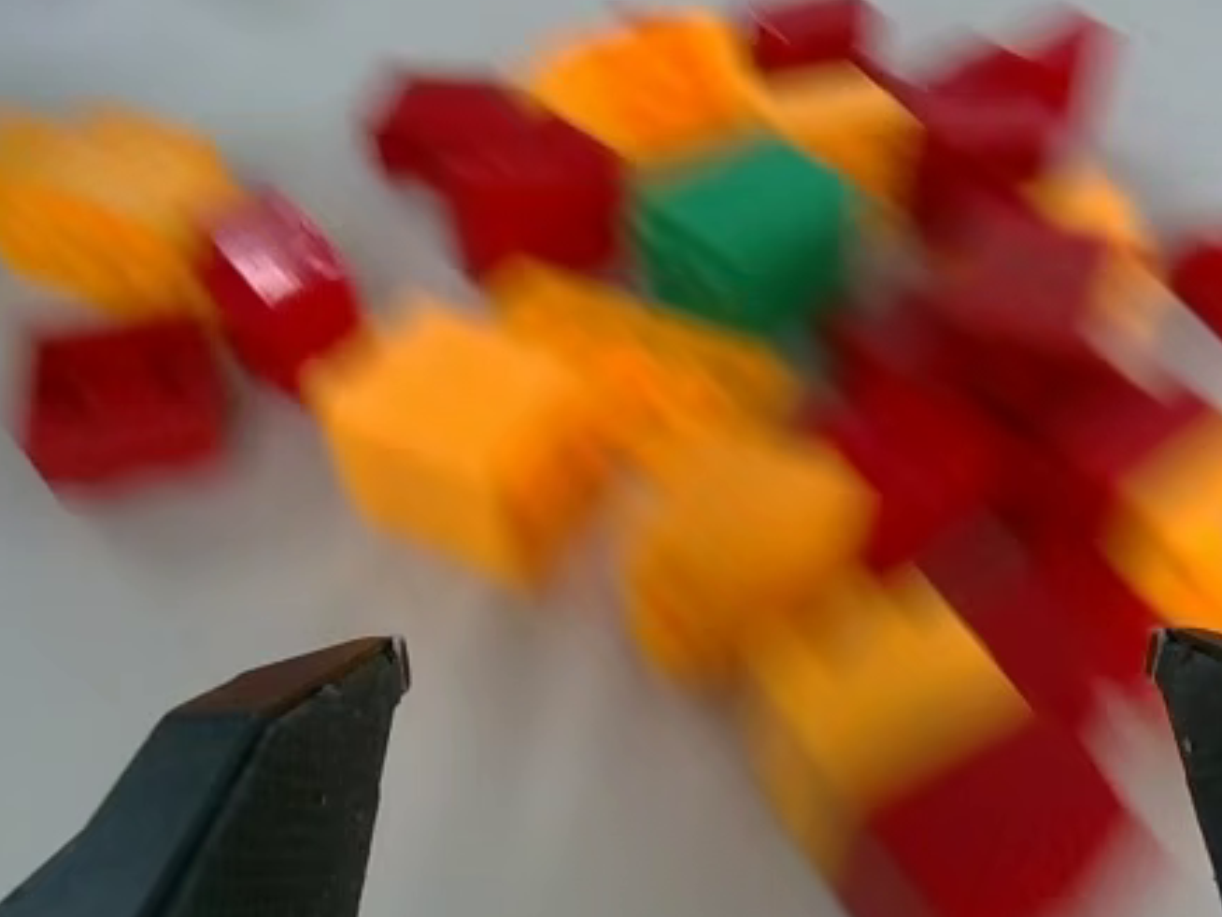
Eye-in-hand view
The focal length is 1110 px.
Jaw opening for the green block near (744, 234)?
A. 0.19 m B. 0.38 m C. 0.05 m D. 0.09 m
C
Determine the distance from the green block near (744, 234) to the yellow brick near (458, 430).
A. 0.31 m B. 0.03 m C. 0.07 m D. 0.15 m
C
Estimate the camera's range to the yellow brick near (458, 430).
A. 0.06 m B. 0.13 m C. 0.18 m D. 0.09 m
C
